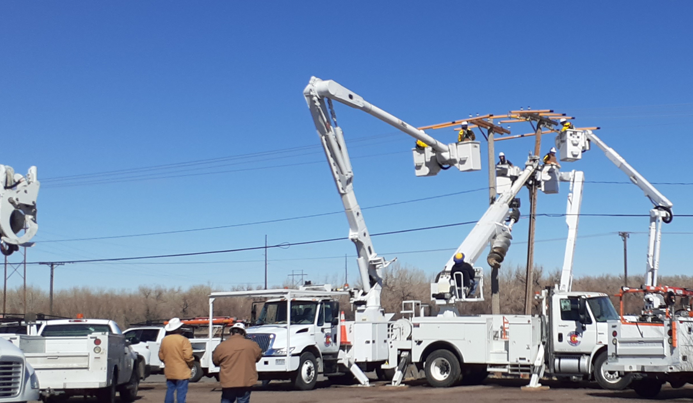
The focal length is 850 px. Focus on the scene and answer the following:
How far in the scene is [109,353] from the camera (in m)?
16.0

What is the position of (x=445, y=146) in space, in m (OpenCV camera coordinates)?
(2.93, -1.63, 25.20)

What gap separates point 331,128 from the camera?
911 inches

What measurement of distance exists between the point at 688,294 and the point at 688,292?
0.19 metres

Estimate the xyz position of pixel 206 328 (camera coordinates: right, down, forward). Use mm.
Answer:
(-7059, 6386, 43036)

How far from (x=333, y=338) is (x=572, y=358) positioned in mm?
6109

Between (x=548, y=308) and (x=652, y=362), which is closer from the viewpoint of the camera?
(x=652, y=362)

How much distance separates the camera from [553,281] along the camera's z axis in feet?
171

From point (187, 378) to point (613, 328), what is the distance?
918cm

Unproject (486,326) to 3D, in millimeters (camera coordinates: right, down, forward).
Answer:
(3567, 3173, 21556)

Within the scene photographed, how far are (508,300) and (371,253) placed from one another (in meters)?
38.1

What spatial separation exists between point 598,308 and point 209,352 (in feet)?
32.0

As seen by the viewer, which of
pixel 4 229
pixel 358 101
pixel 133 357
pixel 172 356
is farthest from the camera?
pixel 358 101

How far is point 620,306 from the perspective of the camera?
22.0 meters

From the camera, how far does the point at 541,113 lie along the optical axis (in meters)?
27.9

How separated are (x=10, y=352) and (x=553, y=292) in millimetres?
15582

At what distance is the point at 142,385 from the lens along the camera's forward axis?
25.6 m

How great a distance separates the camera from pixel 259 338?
20823mm

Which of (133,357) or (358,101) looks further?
(358,101)

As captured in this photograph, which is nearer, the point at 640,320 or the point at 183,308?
the point at 640,320

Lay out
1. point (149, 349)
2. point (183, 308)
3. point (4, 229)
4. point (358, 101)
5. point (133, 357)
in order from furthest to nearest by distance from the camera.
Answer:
point (183, 308) → point (149, 349) → point (358, 101) → point (133, 357) → point (4, 229)

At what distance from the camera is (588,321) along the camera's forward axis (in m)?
21.1

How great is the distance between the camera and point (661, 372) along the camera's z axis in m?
17.5
